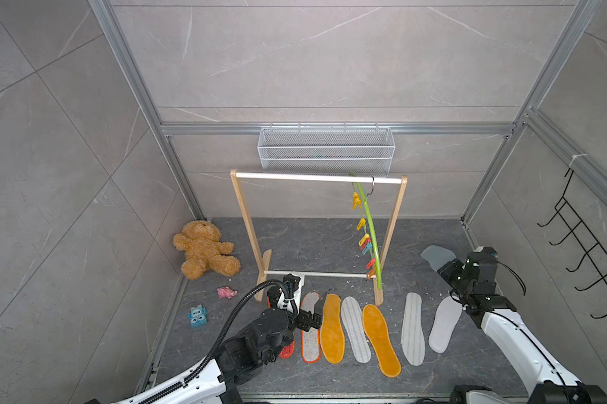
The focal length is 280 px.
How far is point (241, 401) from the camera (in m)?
0.683
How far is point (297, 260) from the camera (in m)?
1.093
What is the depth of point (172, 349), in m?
0.875
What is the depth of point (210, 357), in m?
0.499
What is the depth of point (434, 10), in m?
0.713
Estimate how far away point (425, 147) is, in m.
1.020
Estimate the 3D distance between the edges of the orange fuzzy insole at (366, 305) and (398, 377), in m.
0.235
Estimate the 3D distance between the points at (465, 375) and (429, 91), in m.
0.865
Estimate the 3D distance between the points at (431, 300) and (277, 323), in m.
0.661
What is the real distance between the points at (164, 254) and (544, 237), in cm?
126.1
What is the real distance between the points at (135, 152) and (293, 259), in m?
0.621
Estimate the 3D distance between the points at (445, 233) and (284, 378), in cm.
86.7
